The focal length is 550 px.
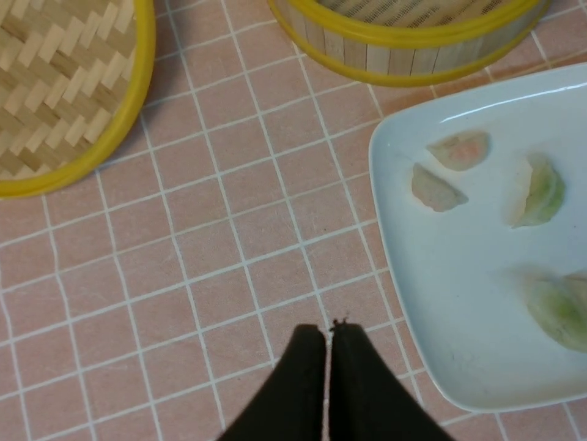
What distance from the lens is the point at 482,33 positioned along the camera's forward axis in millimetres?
392

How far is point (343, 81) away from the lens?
1.518ft

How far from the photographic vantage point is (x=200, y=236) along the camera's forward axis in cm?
44.3

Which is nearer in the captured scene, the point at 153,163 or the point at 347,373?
the point at 347,373

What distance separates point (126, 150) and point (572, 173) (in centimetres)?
35.7

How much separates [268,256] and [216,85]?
0.156 m

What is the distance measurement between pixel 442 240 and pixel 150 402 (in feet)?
0.822

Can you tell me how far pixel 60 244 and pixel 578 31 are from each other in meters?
0.458

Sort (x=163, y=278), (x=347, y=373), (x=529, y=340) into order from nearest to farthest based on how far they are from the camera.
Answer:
(x=347, y=373), (x=529, y=340), (x=163, y=278)

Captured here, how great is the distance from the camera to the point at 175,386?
1.365ft

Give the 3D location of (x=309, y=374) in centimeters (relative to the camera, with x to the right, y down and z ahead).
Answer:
(0.3, 2.6, 9.2)

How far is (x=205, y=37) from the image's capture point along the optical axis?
1.595 feet

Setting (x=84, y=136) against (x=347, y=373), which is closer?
(x=347, y=373)

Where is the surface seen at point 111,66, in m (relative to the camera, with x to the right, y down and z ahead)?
(-0.145, -0.123, 0.450)

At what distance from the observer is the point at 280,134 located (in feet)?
1.501

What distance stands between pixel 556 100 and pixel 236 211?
269 millimetres

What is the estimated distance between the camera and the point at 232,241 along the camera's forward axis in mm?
439

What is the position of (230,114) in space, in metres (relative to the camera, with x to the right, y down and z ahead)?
(-0.052, -0.089, 0.466)

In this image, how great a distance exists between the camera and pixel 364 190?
0.438 meters

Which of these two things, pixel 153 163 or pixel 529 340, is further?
pixel 153 163

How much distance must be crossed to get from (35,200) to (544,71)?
1.381 ft

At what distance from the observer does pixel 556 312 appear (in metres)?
0.392

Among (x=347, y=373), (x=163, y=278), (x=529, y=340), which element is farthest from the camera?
(x=163, y=278)
